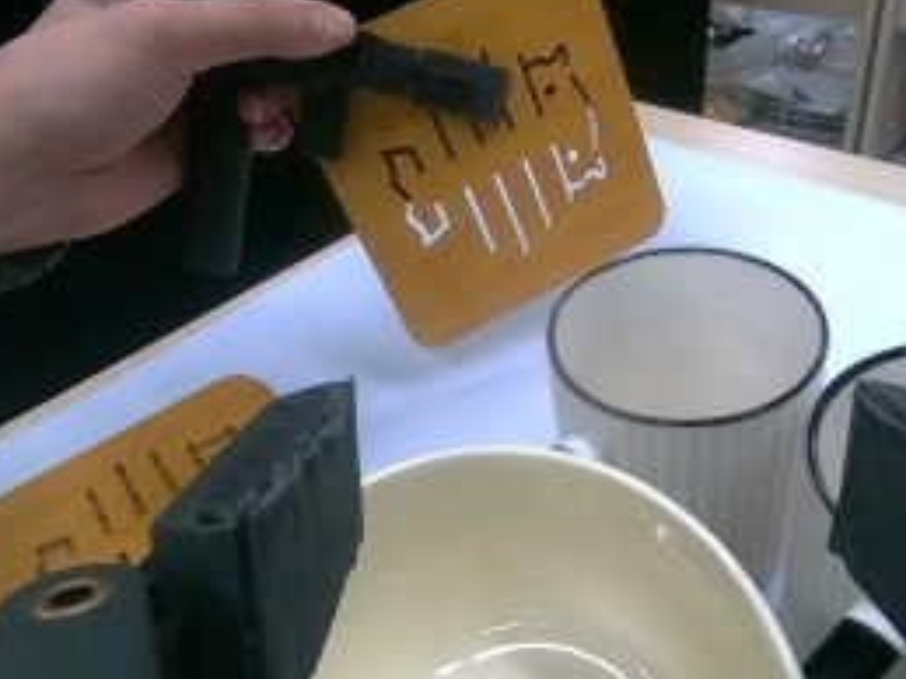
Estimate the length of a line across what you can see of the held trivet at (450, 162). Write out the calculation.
Real size ~ 13.8 cm
Edges: (348, 214), (623, 76)
Size in the image = sqrt((623 - 348)**2 + (214 - 76)**2) = 308 px
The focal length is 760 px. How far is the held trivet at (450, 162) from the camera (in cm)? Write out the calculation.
Distance from the camera = focal length * real size / size in the image = 760 * 13.8 / 308 = 34.1 cm
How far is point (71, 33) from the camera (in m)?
0.23
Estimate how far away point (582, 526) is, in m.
0.16
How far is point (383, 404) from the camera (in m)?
0.37
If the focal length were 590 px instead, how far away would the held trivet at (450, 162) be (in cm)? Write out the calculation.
Distance from the camera = focal length * real size / size in the image = 590 * 13.8 / 308 = 26.4 cm
